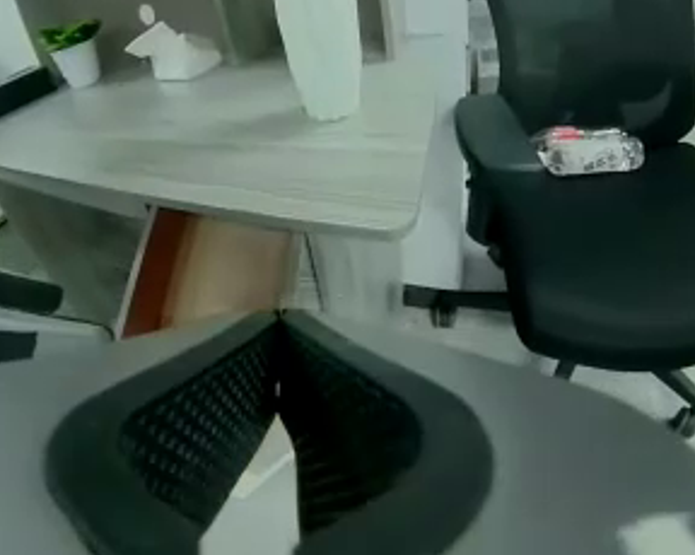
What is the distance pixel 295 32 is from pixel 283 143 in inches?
3.97

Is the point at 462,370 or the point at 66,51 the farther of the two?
the point at 66,51

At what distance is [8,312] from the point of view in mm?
160

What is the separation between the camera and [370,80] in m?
0.38

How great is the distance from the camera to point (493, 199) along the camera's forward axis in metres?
0.58

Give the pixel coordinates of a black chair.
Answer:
(628, 179)

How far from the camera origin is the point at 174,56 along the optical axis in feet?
1.56

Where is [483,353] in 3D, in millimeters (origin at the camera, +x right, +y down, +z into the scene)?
(324, 192, 922)

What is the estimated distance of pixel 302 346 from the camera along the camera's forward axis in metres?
0.11

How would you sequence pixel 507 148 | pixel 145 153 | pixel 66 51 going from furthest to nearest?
pixel 66 51
pixel 507 148
pixel 145 153

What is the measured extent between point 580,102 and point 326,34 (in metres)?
0.64

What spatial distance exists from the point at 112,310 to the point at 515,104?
4.036ft

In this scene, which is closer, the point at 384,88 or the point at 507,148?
the point at 384,88

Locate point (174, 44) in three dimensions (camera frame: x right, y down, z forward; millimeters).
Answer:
(-283, -365, 467)

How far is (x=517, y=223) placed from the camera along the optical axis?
563 millimetres

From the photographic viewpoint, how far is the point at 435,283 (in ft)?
3.10

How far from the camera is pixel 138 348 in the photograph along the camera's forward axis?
86mm

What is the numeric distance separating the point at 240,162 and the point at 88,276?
36.31 inches
